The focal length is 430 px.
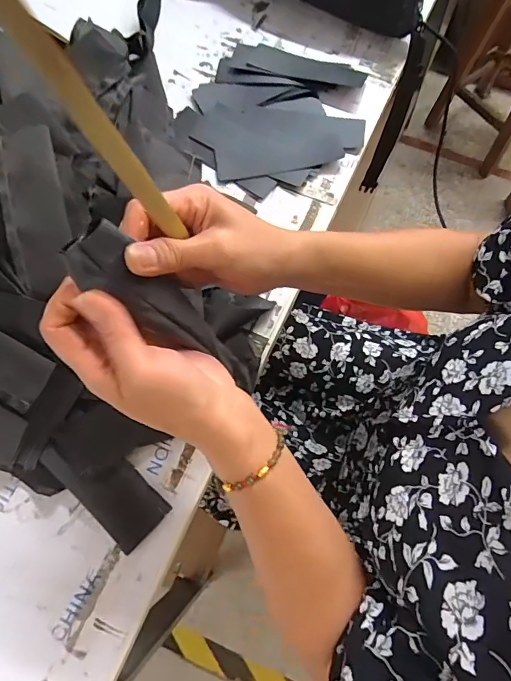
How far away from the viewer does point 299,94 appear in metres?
0.526

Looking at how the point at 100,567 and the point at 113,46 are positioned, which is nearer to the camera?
the point at 100,567

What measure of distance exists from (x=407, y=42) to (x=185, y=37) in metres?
0.296

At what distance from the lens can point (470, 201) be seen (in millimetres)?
1328

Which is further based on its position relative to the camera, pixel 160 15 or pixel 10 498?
pixel 160 15

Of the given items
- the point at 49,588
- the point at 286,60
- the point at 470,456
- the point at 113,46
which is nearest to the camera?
the point at 470,456

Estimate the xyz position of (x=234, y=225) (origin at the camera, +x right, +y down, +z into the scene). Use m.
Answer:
(-0.013, -0.079, 0.294)

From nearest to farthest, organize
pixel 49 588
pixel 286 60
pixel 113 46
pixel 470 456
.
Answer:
pixel 470 456 → pixel 49 588 → pixel 113 46 → pixel 286 60

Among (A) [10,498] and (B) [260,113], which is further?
(B) [260,113]

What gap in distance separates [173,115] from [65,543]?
47.3 cm

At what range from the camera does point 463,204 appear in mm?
1330

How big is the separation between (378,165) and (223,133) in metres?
0.365

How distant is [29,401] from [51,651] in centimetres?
20.5

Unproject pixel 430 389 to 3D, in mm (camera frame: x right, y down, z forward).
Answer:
(143, 38, 335)

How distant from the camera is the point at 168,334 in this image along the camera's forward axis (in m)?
0.310

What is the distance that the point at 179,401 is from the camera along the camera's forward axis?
10.70 inches

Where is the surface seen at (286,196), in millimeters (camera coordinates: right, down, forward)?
(38, -167, 489)

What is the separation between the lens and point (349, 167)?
1.624 ft

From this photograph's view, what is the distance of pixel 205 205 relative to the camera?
291 mm

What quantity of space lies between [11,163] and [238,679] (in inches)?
44.52

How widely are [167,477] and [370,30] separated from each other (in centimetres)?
60.2

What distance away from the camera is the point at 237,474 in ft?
0.984

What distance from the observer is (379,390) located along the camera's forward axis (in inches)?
22.56
